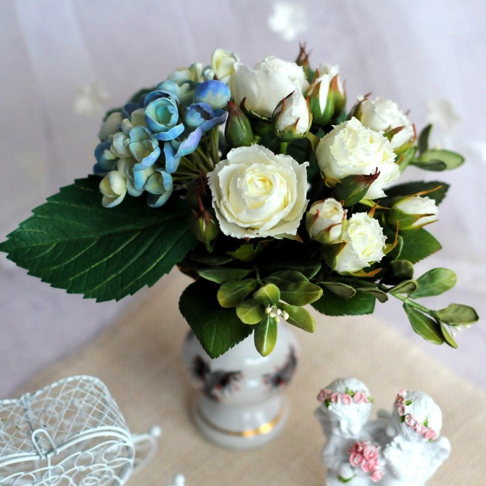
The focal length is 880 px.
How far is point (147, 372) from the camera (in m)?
0.511
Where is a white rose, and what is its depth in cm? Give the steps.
Position in the image: (259, 192)
Opposite edges: (209, 185), (307, 201)
Size in the image = sqrt((307 - 209)^2 + (201 - 185)^2) = 99 px
Real size ≈ 4.0 cm
Distance from the camera = focal length * real size / size in the image = 880 * 4.0 / 99 = 35.6 cm
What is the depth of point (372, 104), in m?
0.386
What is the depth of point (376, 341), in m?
0.525
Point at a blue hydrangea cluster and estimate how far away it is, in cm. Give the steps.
Position in the image: (157, 134)
Opposite edges: (102, 203), (213, 73)
Size in the image = sqrt((213 - 102)^2 + (203 - 73)^2) = 171 px
Real size ≈ 7.2 cm
Distance from the camera = focal length * real size / size in the image = 880 * 7.2 / 171 = 37.1 cm
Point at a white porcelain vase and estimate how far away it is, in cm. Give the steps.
Position in the image: (241, 390)
Opposite edges: (206, 436), (288, 327)
Size in the image = sqrt((288 - 206)^2 + (436 - 327)^2) = 136 px
Real size ≈ 7.0 cm
Distance from the camera = focal length * real size / size in the image = 880 * 7.0 / 136 = 45.3 cm
